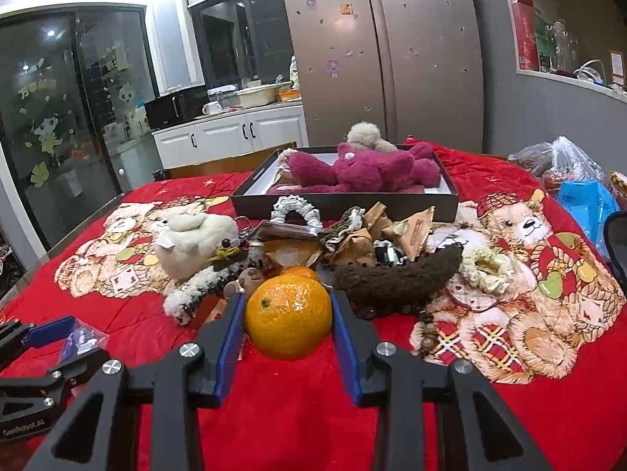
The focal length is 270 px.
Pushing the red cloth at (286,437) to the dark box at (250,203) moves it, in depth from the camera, farther
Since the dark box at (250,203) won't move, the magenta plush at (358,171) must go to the left in the image to meet it.
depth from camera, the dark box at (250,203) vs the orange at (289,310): farther
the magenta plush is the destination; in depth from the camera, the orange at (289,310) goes farther
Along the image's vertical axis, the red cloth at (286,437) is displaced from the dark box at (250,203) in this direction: down.
